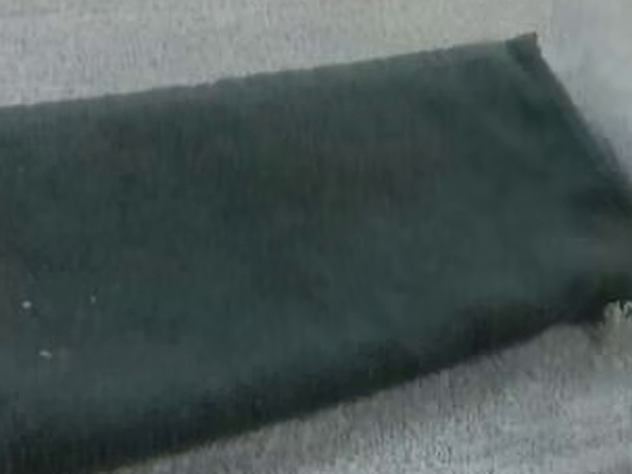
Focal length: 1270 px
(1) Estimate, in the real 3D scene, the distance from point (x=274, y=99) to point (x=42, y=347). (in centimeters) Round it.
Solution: About 14 cm.
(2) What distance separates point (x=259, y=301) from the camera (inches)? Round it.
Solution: About 17 in.
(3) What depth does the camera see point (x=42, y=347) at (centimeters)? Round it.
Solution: About 39 cm.
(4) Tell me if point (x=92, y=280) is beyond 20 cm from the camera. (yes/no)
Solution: Yes.
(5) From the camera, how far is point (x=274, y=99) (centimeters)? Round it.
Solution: About 49 cm.
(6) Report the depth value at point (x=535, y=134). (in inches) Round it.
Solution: About 20 in.
